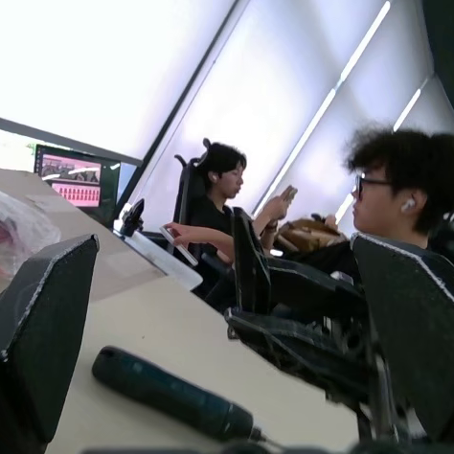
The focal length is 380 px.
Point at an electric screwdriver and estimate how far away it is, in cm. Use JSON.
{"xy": [168, 397], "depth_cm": 37.1}
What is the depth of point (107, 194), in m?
1.158
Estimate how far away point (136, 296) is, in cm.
58.6
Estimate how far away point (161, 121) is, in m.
1.449
